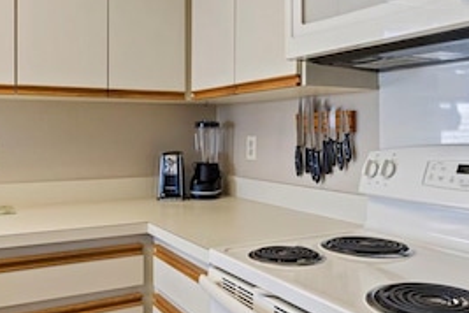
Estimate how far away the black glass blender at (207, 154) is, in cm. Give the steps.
Endpoints: (206, 119), (206, 199)
Physical span ≈ 40.0 cm
Span in the image = 199 − 119 = 80 px
Focal length ≈ 480 px
Depth = focal length × physical span ÷ span in the image = 480 × 40.0 ÷ 80 = 240.0 cm
